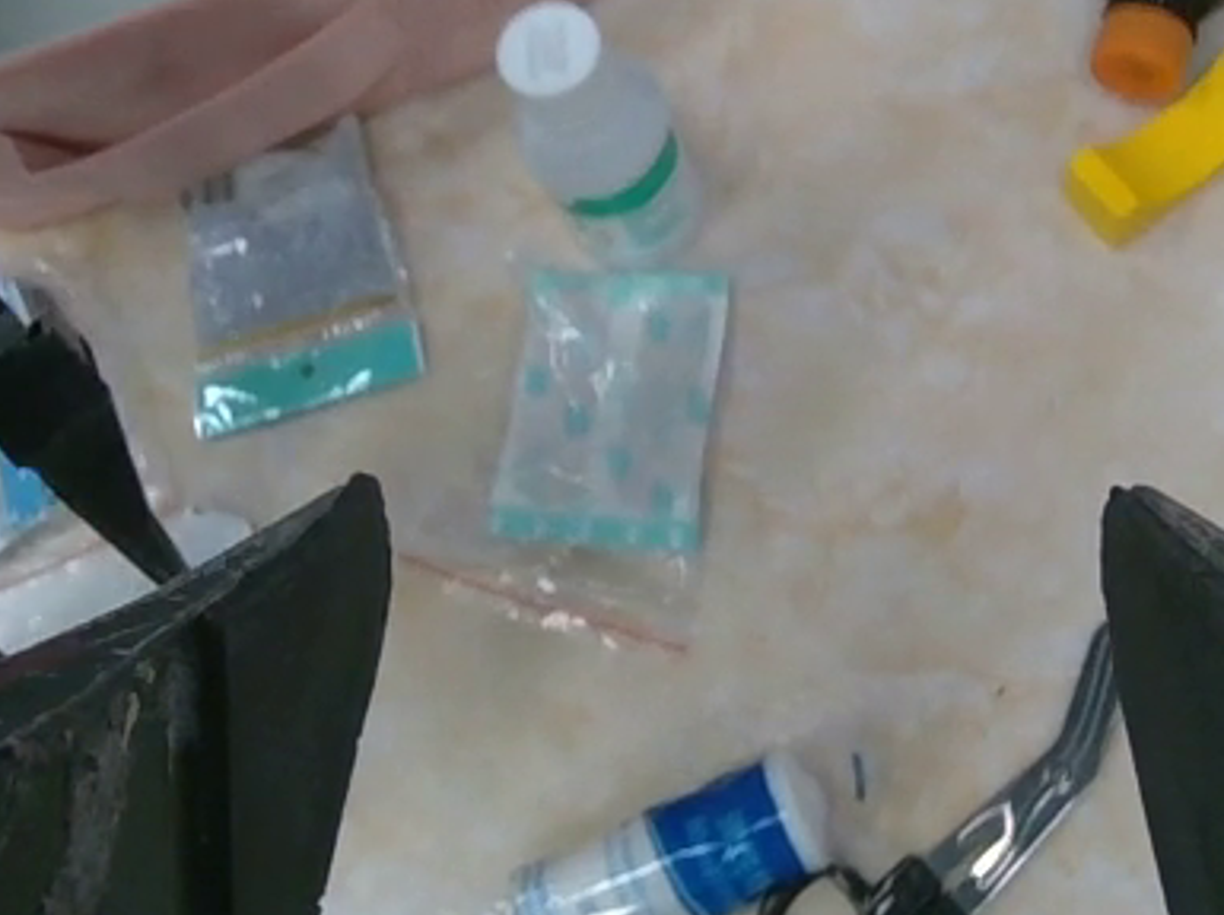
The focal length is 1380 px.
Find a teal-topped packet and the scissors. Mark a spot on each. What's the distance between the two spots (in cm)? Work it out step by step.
Teal-topped packet: at (596, 487), depth: about 41.7 cm
Scissors: at (914, 910), depth: about 36.5 cm
Difference in the image plane: about 14.0 cm
Depth difference = 41.7 - 36.5 = 5.2 cm
Straight-line distance = sqrt(difference in the image plane^2 + depth difference^2) = sqrt(14.0^2 + 5.2^2) = 14.9 cm
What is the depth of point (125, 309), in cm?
47.3
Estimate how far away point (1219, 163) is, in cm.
42.1
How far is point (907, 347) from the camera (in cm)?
42.4
